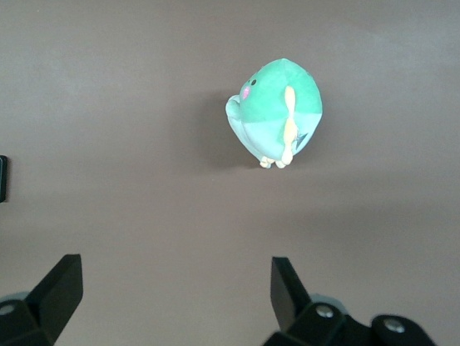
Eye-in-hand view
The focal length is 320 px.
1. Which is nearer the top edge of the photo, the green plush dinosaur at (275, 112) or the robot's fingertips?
the green plush dinosaur at (275, 112)
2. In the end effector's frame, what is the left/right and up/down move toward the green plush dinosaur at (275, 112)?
103 mm right, 74 mm up
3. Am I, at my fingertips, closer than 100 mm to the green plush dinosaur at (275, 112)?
no
